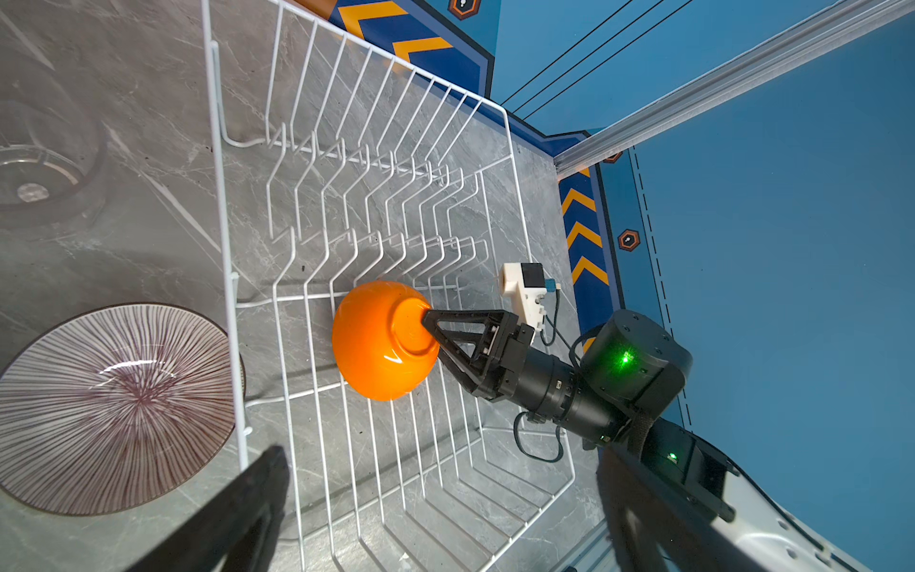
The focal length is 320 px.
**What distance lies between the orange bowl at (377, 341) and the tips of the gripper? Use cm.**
20.0cm

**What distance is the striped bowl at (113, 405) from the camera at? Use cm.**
23.0cm

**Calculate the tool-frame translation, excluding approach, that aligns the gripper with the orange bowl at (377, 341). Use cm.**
5.8cm to the left, 8.5cm down

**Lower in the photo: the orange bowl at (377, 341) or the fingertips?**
the fingertips

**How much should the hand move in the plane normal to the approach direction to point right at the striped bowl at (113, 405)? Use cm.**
23.7cm to the left, 9.1cm down

